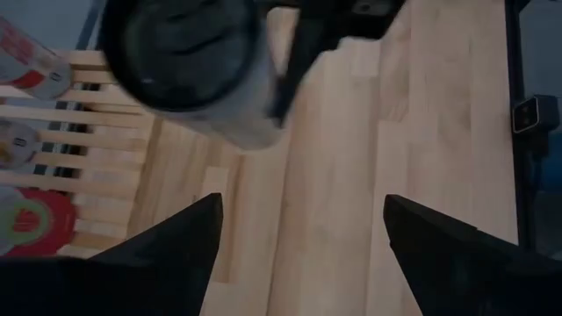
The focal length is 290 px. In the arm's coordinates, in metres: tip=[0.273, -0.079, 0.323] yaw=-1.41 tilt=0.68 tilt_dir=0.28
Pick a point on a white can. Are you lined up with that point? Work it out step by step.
White can: pixel (36, 70)
Going straight down, the gripper lands at: (313, 245)
Error right in the image ≈ -0.295 m
Error up in the image ≈ 0.175 m
Image right, in the arm's axes = (cos(yaw), sin(yaw)) = (cos(-1.41), sin(-1.41)) = (0.160, -0.987)
Image up, in the arm's axes = (-sin(yaw), cos(yaw)) = (0.987, 0.160)
Move = error right × image right + error up × image up = -0.295 × (0.160, -0.987) + 0.175 × (0.987, 0.160) = (0.126, 0.319) m
Goal = tip + move = (0.273, -0.079) + (0.126, 0.319) = (0.399, 0.240) m
Length of the move = √(0.126² + 0.319²) = 0.343 m
Lined up (within 0.02 m)? 0.343 ≥ 0.02, so no
